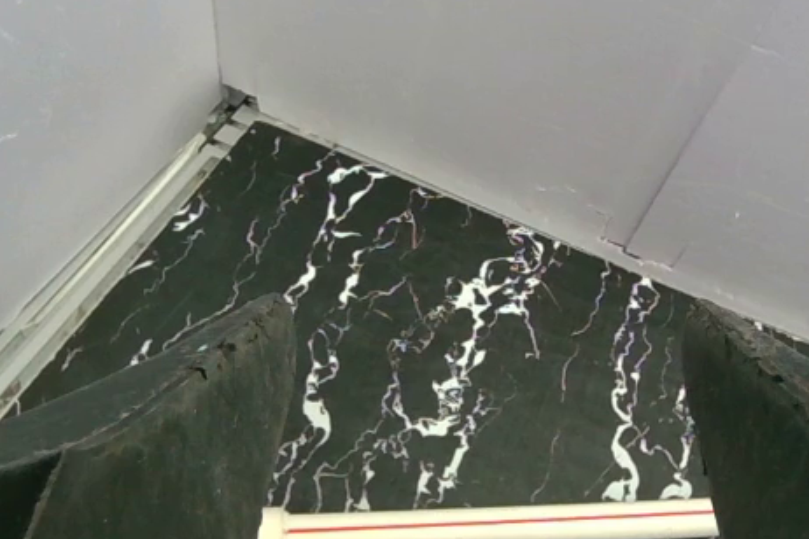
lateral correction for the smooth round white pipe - right
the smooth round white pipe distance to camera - 18.8 in
